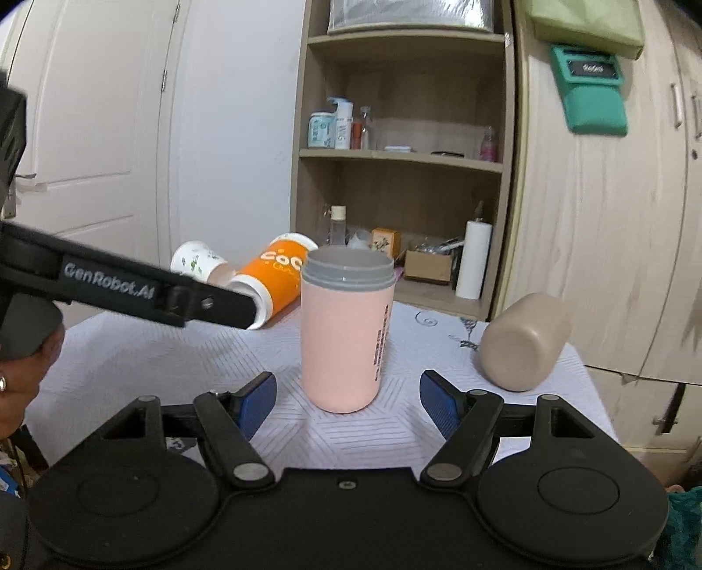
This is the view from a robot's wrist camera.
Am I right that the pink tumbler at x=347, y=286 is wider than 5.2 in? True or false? false
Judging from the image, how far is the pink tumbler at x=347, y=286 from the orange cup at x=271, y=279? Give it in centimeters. 17.5 cm
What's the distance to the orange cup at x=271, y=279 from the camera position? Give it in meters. 0.345 m
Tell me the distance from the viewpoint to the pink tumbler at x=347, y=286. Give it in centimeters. 19.1 cm
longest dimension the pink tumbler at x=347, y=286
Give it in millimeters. 119 mm
